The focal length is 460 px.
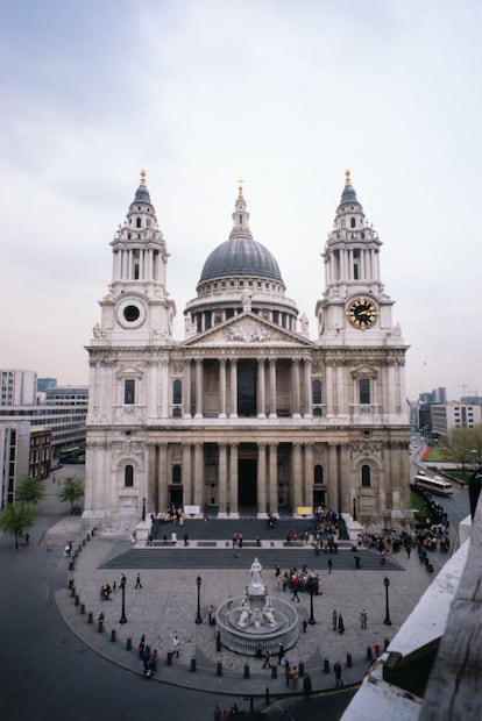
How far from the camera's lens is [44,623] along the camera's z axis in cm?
2617

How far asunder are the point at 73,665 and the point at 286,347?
33.9 m

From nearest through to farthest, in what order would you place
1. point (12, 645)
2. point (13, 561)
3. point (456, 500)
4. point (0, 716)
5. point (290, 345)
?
point (0, 716) < point (12, 645) < point (13, 561) < point (290, 345) < point (456, 500)

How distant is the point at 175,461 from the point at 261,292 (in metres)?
29.9

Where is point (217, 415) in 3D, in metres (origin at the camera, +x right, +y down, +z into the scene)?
(-2.60, 6.02, 49.94)

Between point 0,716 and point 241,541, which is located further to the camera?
point 241,541

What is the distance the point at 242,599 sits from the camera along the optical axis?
27.9 meters

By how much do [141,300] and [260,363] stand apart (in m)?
14.9

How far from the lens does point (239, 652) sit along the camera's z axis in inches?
919

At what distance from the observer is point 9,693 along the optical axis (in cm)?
1923

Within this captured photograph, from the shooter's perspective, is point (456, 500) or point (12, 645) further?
point (456, 500)

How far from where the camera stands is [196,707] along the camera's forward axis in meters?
18.8

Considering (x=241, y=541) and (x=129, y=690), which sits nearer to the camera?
(x=129, y=690)

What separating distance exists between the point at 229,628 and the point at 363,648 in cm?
696

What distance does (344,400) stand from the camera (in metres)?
49.1

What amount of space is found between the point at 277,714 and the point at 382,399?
35500 millimetres

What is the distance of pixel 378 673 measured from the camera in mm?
6906

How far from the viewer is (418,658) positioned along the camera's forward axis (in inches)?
259

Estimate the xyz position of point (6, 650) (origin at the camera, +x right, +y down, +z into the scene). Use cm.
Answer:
(-1163, 1440, 2275)

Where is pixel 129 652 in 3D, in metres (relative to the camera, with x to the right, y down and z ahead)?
(-5.60, 14.75, 23.11)

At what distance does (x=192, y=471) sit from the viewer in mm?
47188

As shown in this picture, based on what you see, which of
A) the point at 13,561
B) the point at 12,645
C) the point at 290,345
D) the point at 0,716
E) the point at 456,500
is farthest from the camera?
the point at 456,500

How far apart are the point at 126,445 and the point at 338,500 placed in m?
22.7
